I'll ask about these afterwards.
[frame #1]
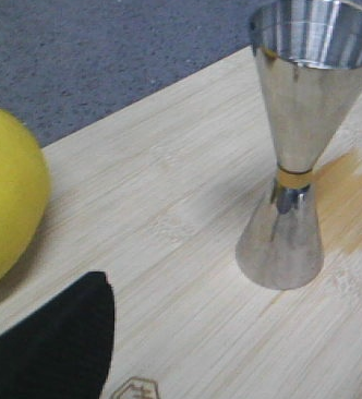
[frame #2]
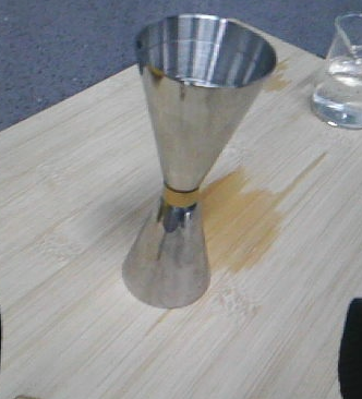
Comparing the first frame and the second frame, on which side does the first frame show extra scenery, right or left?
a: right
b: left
b
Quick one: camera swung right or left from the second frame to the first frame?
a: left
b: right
a
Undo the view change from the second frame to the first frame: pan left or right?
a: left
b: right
b
